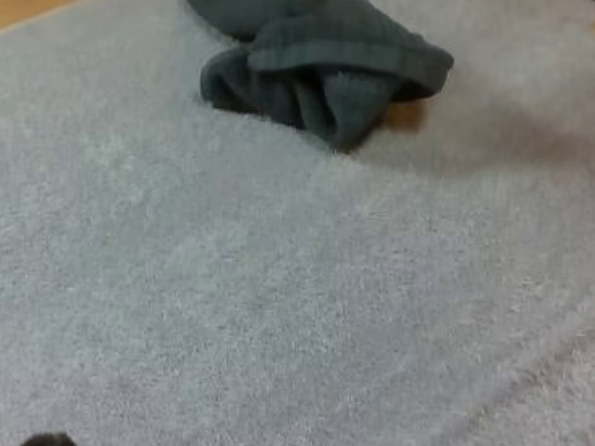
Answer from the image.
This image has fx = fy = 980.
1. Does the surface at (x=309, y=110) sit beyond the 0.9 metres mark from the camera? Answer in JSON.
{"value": false}
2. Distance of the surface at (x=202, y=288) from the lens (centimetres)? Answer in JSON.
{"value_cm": 42.2}
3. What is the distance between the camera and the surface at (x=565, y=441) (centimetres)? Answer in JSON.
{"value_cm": 36.7}
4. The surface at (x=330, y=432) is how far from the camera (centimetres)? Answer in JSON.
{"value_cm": 37.1}
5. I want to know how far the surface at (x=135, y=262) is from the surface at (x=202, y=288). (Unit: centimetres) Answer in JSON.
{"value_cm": 3.4}
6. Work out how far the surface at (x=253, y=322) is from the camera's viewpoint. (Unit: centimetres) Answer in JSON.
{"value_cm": 40.9}
